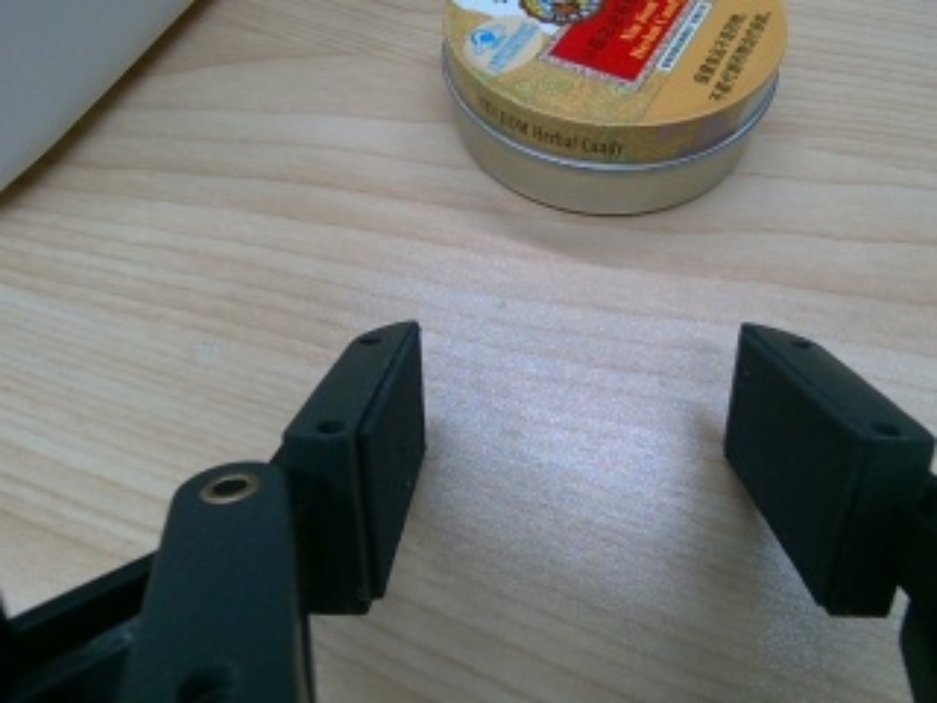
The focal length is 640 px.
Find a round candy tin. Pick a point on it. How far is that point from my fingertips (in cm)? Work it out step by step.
Where the fingertips would meet: at (576, 388), depth ≈ 11.2 cm
Round candy tin: at (613, 89), depth ≈ 11.7 cm
Forward = object depth − fingertip depth = 11.7 − 11.2 = 0.5 cm
Right of the fingertips ≈ 0.7 cm
Down from the fingertips ≈ -5.5 cm
Straight-line distance = √(forward² + right² + down²) = √(0.5² + 0.7² + (-5.5)²) = 5.6 cm
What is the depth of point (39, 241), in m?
0.131
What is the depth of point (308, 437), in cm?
6.4
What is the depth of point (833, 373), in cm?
7.8
